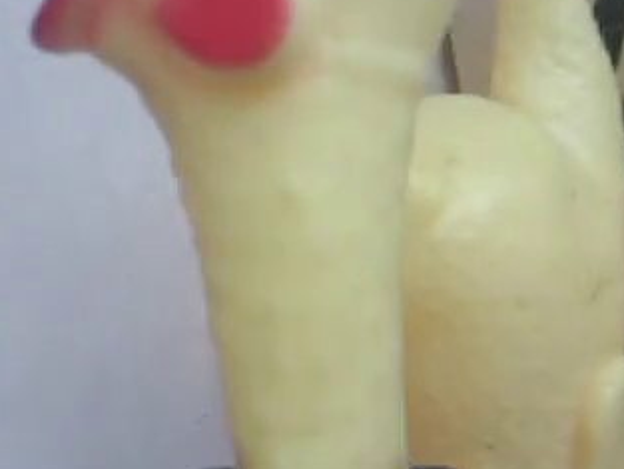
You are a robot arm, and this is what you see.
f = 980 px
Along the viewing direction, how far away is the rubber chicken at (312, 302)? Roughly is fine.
around 4 in
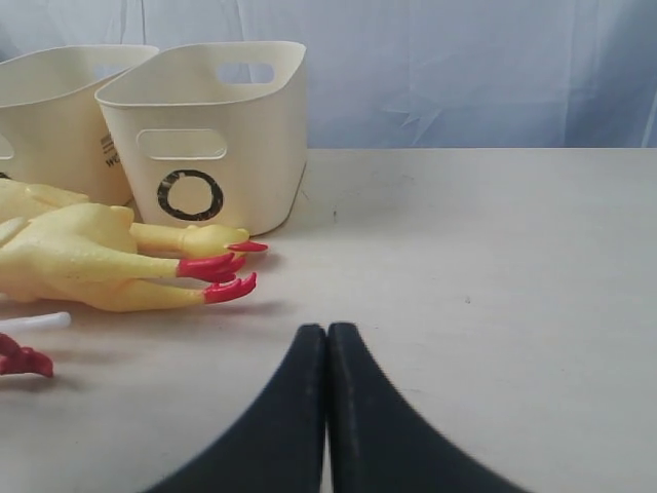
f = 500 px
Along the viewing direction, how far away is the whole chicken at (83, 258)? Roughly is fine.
around 15 in
